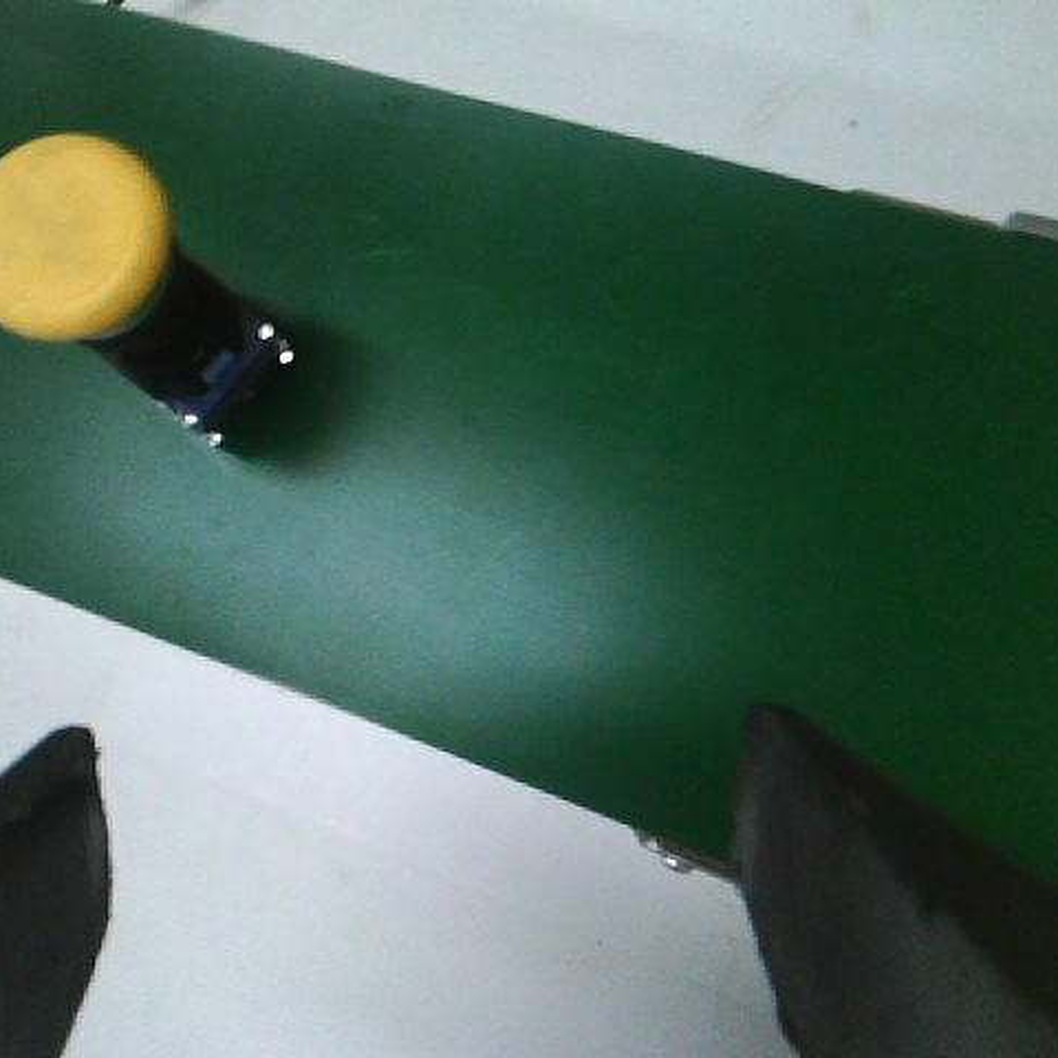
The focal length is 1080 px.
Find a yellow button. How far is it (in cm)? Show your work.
Pixel: (62, 230)
Endpoints: (65, 135), (65, 338)
Apparent size = 338 − 135 = 203 px
Real size ≈ 3.2 cm
Depth = focal length × real size / apparent size = 1080 × 3.2 / 203 = 17.0 cm
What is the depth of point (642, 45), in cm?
32.5
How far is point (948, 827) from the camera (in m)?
0.087
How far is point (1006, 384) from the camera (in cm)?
22.6
